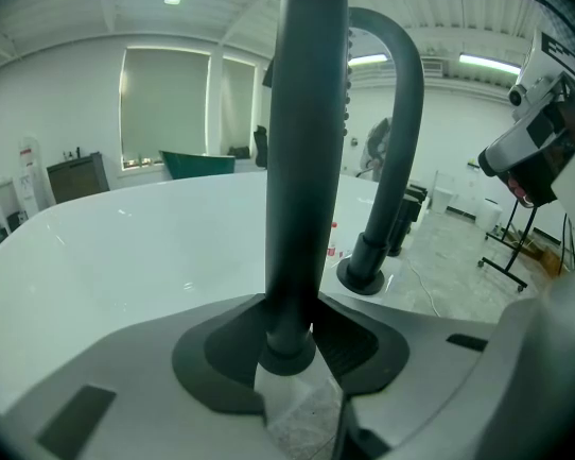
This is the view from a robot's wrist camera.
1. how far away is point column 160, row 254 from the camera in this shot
0.55 m
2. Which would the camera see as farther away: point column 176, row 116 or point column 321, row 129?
Point column 176, row 116
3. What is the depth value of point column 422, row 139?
2.52 m
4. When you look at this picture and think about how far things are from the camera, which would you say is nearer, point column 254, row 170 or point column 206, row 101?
Point column 206, row 101
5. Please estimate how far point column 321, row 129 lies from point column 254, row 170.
3.76 m
